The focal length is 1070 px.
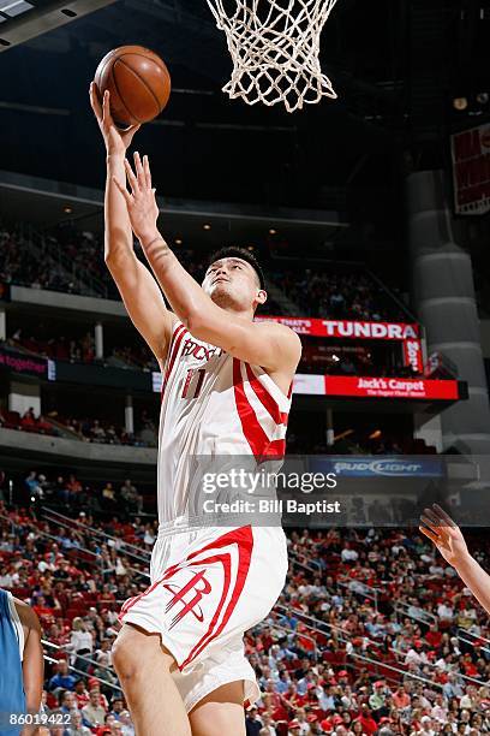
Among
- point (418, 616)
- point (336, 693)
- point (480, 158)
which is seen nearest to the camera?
point (336, 693)

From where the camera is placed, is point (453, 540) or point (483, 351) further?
point (483, 351)

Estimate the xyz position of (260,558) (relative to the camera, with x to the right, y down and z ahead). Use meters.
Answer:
(0.05, 0.62, 3.52)

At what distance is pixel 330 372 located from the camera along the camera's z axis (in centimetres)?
2623

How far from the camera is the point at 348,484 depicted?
2534cm

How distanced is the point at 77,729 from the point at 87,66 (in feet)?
76.6

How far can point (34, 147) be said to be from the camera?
28422mm

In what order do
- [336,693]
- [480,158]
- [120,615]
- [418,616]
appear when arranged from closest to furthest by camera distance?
1. [120,615]
2. [336,693]
3. [418,616]
4. [480,158]

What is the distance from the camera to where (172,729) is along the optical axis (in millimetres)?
3062

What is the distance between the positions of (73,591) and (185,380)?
11.8m

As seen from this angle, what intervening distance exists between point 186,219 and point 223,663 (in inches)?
1006

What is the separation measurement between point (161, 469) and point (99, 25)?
21334 mm

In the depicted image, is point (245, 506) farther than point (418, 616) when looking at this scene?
No

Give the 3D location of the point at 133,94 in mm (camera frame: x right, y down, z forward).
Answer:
(-427, -1050, 4129)

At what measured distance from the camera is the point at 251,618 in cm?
343

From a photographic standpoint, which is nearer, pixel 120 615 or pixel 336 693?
pixel 120 615

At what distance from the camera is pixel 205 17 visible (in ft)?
77.9

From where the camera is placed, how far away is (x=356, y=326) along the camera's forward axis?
26.7 meters

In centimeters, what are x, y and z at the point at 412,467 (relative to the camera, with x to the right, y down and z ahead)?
(394, 233, 2528)

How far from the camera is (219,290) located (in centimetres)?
392

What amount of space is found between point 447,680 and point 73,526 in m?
7.34

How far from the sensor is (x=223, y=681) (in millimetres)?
3570

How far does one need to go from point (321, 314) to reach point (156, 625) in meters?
25.1
